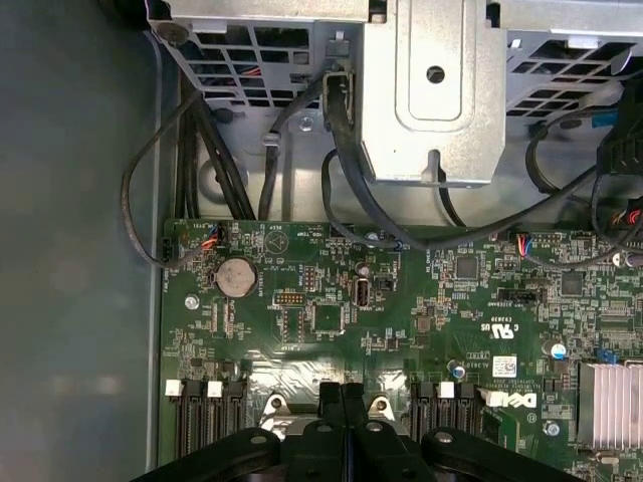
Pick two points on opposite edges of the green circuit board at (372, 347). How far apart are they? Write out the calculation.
True size ≈ 25.5 cm
Edges: (161, 339), (636, 359)
Size in the image = √((636 - 161)² + (359 - 339)²) = 475 px
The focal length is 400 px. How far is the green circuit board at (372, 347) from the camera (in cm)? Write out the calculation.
Distance = focal length × true size / size in the image = 400 × 25.5 / 475 = 21.5 cm
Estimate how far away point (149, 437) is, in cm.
20.3
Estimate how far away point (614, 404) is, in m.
0.20
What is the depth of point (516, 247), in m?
0.21
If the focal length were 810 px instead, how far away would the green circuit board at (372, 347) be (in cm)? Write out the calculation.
Distance = focal length × true size / size in the image = 810 × 25.5 / 475 = 43.5 cm
